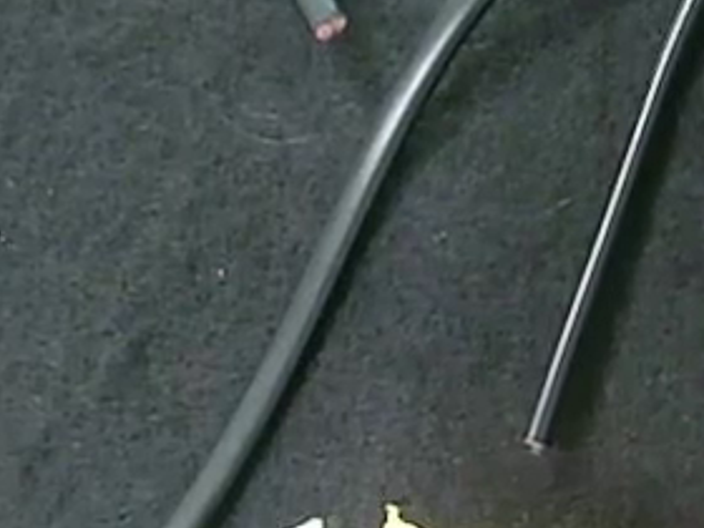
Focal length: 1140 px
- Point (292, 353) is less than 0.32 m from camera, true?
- yes
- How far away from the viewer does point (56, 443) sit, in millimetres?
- about 156 mm
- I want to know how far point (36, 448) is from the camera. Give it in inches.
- about 6.2 in
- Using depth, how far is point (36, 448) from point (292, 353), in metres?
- about 0.039 m
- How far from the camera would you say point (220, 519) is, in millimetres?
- about 146 mm
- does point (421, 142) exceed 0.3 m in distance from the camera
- no
